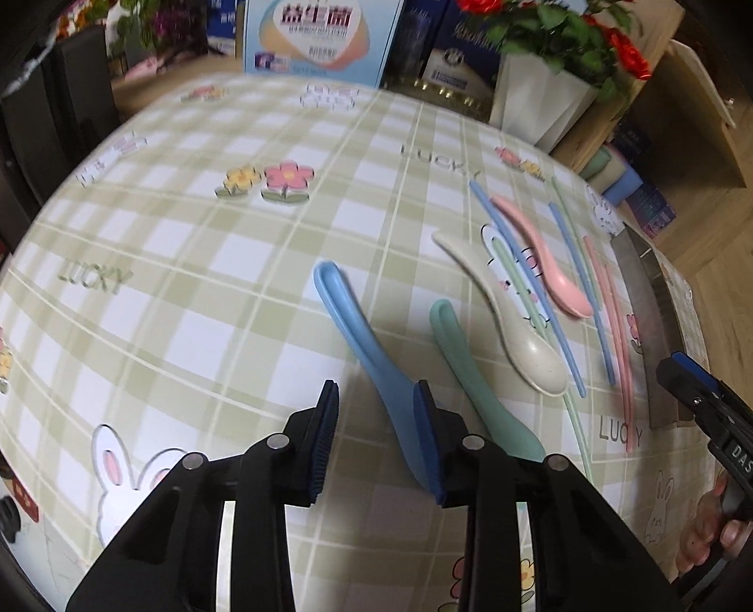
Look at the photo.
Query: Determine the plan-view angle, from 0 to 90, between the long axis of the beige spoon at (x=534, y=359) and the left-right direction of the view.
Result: 59°.
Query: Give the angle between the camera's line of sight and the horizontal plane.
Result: 59°.
